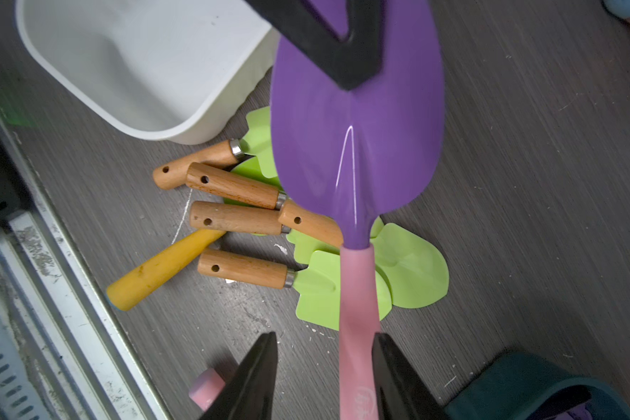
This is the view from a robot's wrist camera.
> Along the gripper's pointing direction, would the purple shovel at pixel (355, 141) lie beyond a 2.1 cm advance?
yep
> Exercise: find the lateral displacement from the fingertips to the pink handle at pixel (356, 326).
1.2 cm to the right to line up with the pink handle at pixel (356, 326).
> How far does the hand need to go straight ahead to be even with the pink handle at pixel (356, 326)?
1.2 cm forward.
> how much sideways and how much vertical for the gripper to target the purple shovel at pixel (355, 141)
1.0 cm to the right and 6.7 cm up in the end effector's frame.
